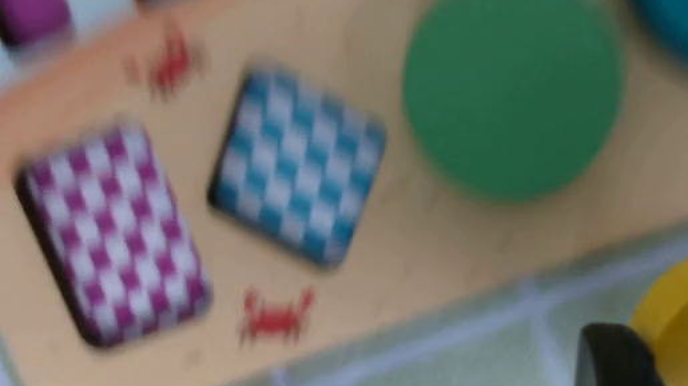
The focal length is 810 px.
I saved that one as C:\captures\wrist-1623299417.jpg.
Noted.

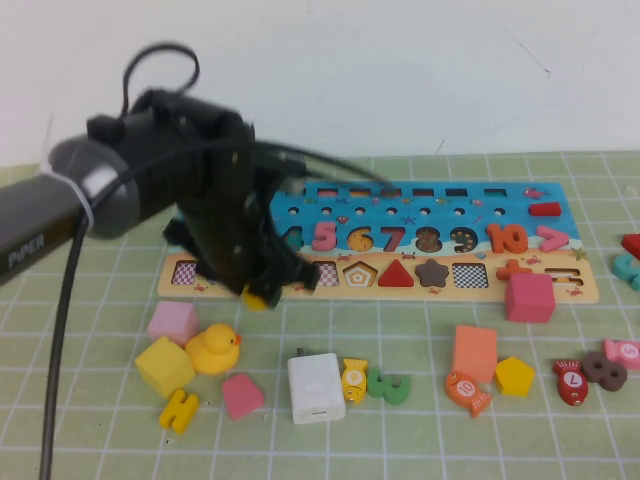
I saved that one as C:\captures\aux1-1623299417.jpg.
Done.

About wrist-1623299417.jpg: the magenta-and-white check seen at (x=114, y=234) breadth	1 inch
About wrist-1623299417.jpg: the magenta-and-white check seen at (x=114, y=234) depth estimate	5 inches
